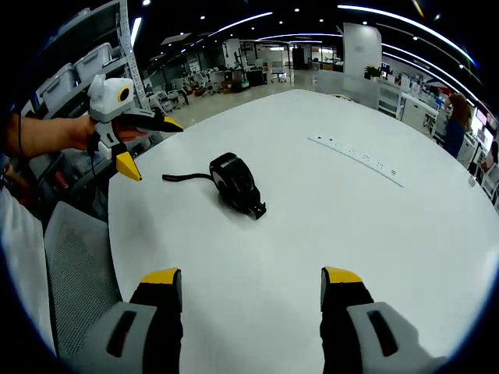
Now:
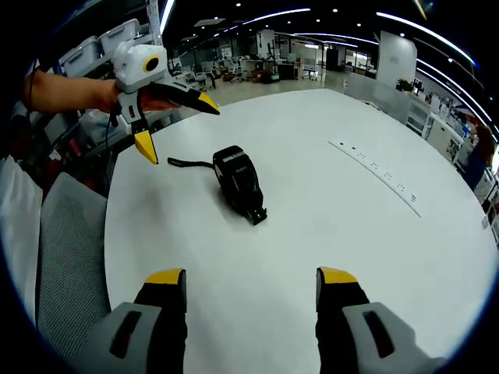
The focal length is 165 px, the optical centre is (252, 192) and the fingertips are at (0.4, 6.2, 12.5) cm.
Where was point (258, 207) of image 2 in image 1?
[257, 203]
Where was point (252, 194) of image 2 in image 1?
[250, 192]
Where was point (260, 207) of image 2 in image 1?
[258, 203]
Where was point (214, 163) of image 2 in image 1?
[211, 171]
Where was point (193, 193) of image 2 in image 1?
[194, 202]
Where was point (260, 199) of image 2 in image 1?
[258, 196]
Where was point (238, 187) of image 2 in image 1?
[239, 187]
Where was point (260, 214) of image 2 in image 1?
[260, 208]
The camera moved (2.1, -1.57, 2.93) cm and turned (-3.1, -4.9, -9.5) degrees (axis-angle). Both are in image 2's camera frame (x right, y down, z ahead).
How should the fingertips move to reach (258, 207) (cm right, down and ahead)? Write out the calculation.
Match in image 1: (257, 203)
Lens distortion: small
With the camera's turn undone = (257, 203) rotated by (3.1, 4.9, 9.5) degrees = (270, 196)
Parallax in x = 270 − 258 = 12 px
Pixels from centre = 270 − 252 = 18 px
Depth = (focal length × move right − pixels from centre × move ahead) / parallax = (165 × 2.1 − 18 × 2.93) / 12 = (346.5 − 52.74) / 12 = 293.76 / 12 = 24.5 cm
Right of the camera = (x − centre x) × depth / focal length = (258 − 252) × 24.5 / 165 = 0.9 cm
Down from the camera = (y − centre y) × depth / focal length = (207 − 192) × 24.5 / 165 = 2.2 cm
From the fingertips = (right, down, depth) − fingertips = (0.9, 2.2, 24.5) − (0.4, 6.2, 12.5) = (0.5, -4.0, 12.0) cm
Would the fingertips close on that exact spot? no
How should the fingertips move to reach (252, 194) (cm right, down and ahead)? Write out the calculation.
Match in image 1: (250, 192)
Lens distortion: small
With the camera's turn undone = (250, 192) rotated by (3.1, 4.9, 9.5) degrees = (265, 184)
Parallax in x = 265 − 252 = 13 px
Pixels from centre = 265 − 252 = 13 px
Depth = (focal length × move right − pixels from centre × move ahead) / parallax = (165 × 2.1 − 13 × 2.93) / 13 = (346.5 − 38.09) / 13 = 308.41 / 13 = 23.7 cm
Right of the camera = (x − centre x) × depth / focal length = (252 − 252) × 23.7 / 165 = 0.0 cm
Down from the camera = (y − centre y) × depth / focal length = (194 − 192) × 23.7 / 165 = 0.3 cm
From the fingertips = (right, down, depth) − fingertips = (0.0, 0.3, 23.7) − (0.4, 6.2, 12.5) = (-0.4, -5.9, 11.2) cm
Would the fingertips close on that exact spot? no
